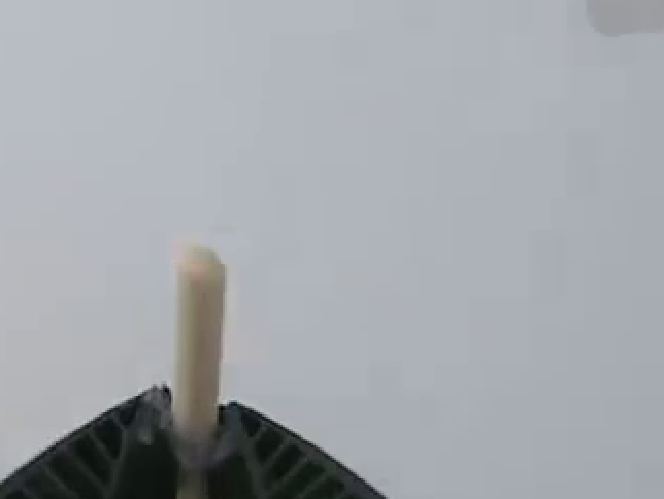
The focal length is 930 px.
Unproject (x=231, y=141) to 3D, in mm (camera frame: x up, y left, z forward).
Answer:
(58, 53, 490)

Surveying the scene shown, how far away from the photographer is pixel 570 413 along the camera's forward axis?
1.565 feet

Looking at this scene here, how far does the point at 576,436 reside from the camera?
47.9cm

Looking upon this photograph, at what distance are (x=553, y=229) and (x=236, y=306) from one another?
0.176 m

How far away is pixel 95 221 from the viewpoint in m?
0.530

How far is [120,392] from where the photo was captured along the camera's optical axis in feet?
1.828

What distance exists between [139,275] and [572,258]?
0.782 feet

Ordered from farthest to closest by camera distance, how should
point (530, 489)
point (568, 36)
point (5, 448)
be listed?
point (5, 448) > point (530, 489) > point (568, 36)

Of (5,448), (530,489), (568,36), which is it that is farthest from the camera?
(5,448)

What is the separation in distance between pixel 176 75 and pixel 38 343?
198 mm

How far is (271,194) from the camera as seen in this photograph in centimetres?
49.1

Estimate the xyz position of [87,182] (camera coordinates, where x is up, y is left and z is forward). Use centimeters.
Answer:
(3.9, 14.0, 52.5)

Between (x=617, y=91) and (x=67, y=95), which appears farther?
(x=67, y=95)

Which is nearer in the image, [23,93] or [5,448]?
[23,93]

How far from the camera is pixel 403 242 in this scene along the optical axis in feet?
1.562

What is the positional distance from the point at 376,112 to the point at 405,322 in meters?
0.110

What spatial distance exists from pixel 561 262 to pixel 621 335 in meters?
0.044

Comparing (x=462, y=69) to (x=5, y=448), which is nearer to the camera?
(x=462, y=69)

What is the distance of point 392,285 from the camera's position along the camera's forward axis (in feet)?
1.588

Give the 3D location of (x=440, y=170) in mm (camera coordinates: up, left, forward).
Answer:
(39, -53, 460)

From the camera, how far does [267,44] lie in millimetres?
468

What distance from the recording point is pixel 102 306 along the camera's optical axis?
545 mm

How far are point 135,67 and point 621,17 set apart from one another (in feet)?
0.803
